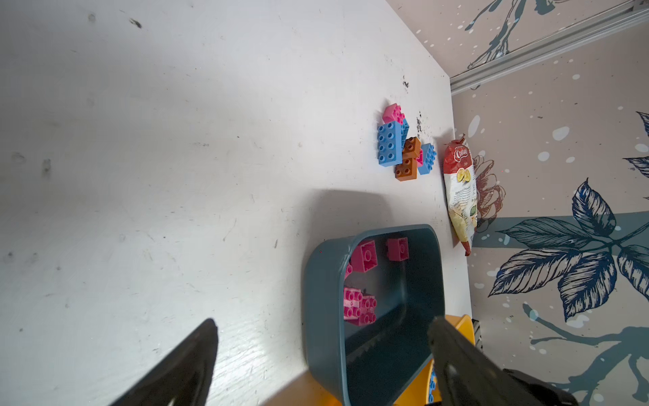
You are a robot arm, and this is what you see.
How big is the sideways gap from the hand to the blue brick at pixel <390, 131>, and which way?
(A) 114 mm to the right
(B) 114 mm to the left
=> A
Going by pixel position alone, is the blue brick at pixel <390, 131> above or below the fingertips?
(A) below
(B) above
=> B
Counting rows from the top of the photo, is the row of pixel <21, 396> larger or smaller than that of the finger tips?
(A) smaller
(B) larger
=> B
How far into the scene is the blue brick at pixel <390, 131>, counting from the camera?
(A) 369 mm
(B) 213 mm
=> A
